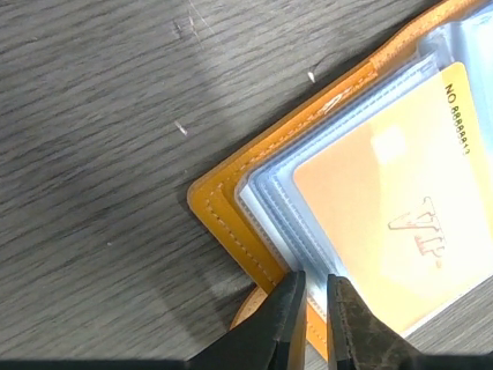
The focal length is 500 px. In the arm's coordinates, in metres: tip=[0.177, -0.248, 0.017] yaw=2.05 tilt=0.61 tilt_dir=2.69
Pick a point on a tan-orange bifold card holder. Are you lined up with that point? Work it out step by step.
Tan-orange bifold card holder: pixel (215, 207)
Spot straight below the gripper: (300, 270)
Gap right in the picture ≈ -0.025 m
Gap up in the picture ≈ 0.031 m
Picture right, in the arm's axes = (cos(yaw), sin(yaw)) = (cos(2.05), sin(2.05)) = (-0.461, 0.887)
Picture up, in the arm's axes = (-sin(yaw), cos(yaw)) = (-0.887, -0.461)
Move = gap right * picture right + gap up * picture up = -0.025 * (-0.461, 0.887) + 0.031 * (-0.887, -0.461) = (-0.016, -0.036) m
Target = tip + move = (0.177, -0.248) + (-0.016, -0.036) = (0.161, -0.284) m
Distance to move = sqrt((-0.016)^2 + (-0.036)^2) = 0.039 m
Lined up (within 0.02 m)? 0.039 >= 0.02, so no
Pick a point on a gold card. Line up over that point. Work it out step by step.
Gold card: pixel (395, 187)
Spot straight below the gripper: (300, 270)
Gap right in the picture ≈ 0.025 m
Gap up in the picture ≈ 0.028 m
Picture right, in the arm's axes = (cos(yaw), sin(yaw)) = (cos(2.05), sin(2.05)) = (-0.461, 0.887)
Picture up, in the arm's axes = (-sin(yaw), cos(yaw)) = (-0.887, -0.461)
Move = gap right * picture right + gap up * picture up = 0.025 * (-0.461, 0.887) + 0.028 * (-0.887, -0.461) = (-0.036, 0.009) m
Target = tip + move = (0.177, -0.248) + (-0.036, 0.009) = (0.141, -0.239) m
Distance to move = sqrt((-0.036)^2 + 0.009^2) = 0.037 m
Lined up before the move (within 0.02 m)? 0.037 >= 0.02, so no
